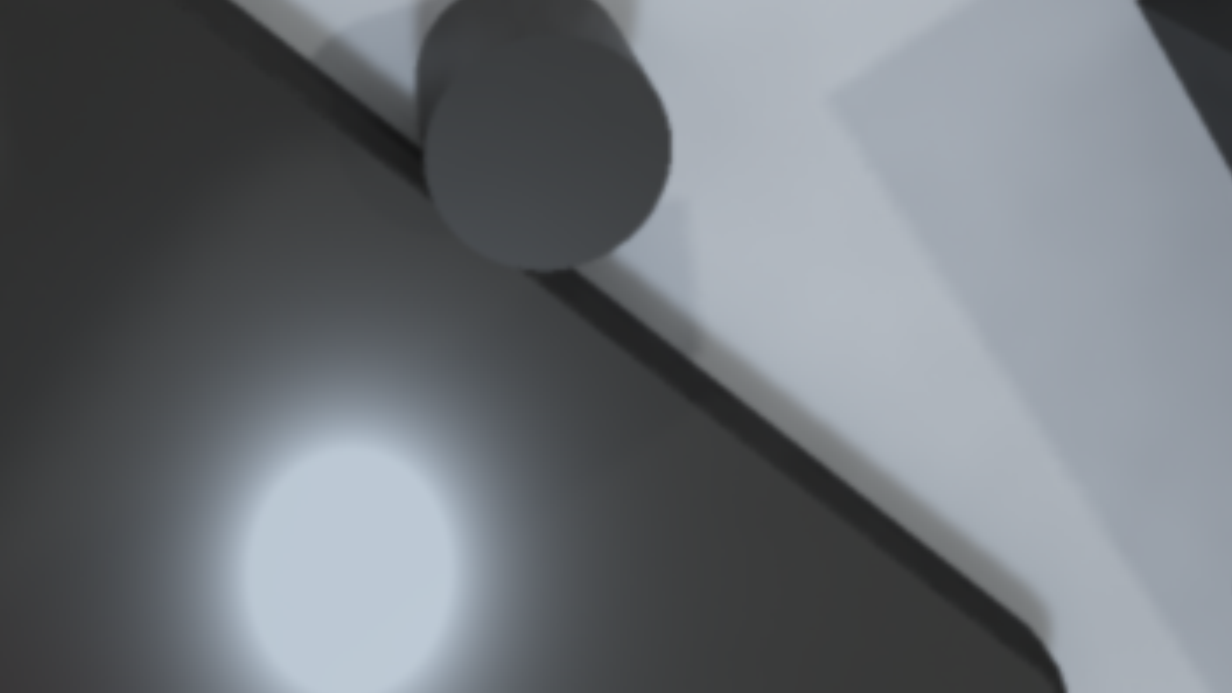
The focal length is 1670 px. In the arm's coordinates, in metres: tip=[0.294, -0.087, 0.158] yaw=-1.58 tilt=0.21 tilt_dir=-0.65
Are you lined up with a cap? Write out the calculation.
Cap: pixel (537, 124)
Going straight down, the gripper lands at: (495, 191)
Gap right in the image: about 0.002 m
Gap up in the image: about 0.015 m
Image right, in the arm's axes = (cos(yaw), sin(yaw)) = (cos(-1.58), sin(-1.58)) = (-0.009, -1.000)
Image up, in the arm's axes = (-sin(yaw), cos(yaw)) = (1.000, -0.009)
Move = gap right * image right + gap up * image up = 0.002 * (-0.009, -1.000) + 0.015 * (1.000, -0.009) = (0.015, -0.002) m
Goal = tip + move = (0.294, -0.087) + (0.015, -0.002) = (0.309, -0.089) m
Length of the move = sqrt(0.015^2 + (-0.002)^2) = 0.015 m
Lined up (within 0.02 m)? 0.015 < 0.02, so yes
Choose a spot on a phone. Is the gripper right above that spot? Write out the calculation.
Phone: pixel (302, 481)
Going straight down, the gripper lands at: (495, 191)
Gap right in the image: about -0.022 m
Gap up in the image: about -0.028 m
Image right, in the arm's axes = (cos(yaw), sin(yaw)) = (cos(-1.58), sin(-1.58)) = (-0.009, -1.000)
Image up, in the arm's axes = (-sin(yaw), cos(yaw)) = (1.000, -0.009)
Move = gap right * image right + gap up * image up = -0.022 * (-0.009, -1.000) + (-0.028) * (1.000, -0.009) = (-0.028, 0.022) m
Goal = tip + move = (0.294, -0.087) + (-0.028, 0.022) = (0.266, -0.065) m
Length of the move = sqrt((-0.028)^2 + 0.022^2) = 0.036 m
Lined up (within 0.02 m)? 0.036 >= 0.02, so no
